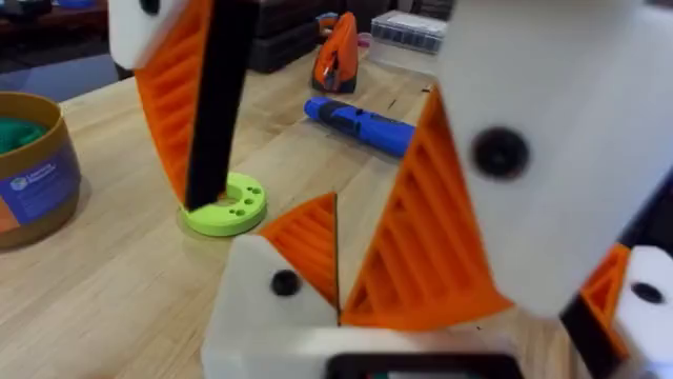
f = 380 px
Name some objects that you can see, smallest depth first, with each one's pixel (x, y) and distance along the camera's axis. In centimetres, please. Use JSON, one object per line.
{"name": "brown plastic cup", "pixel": [40, 179], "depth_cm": 33.2}
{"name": "green object", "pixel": [243, 208], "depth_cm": 39.5}
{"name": "orange and black tool", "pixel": [335, 67], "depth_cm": 65.6}
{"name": "black case", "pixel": [267, 56], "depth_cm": 70.8}
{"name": "clear plastic case", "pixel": [396, 27], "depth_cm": 79.4}

